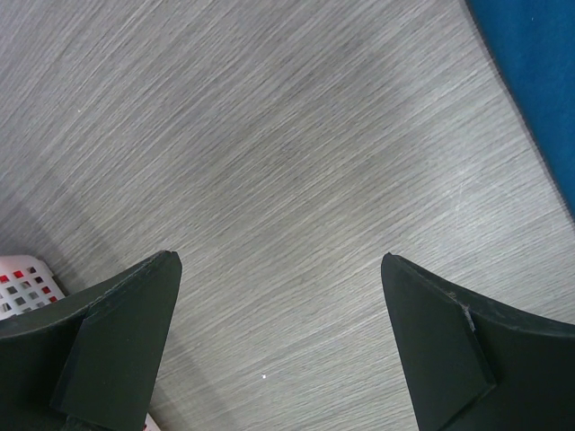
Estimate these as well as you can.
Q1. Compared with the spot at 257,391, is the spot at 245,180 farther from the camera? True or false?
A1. False

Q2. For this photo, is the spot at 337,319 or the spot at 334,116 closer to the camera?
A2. The spot at 334,116

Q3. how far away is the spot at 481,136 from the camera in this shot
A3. 21 centimetres

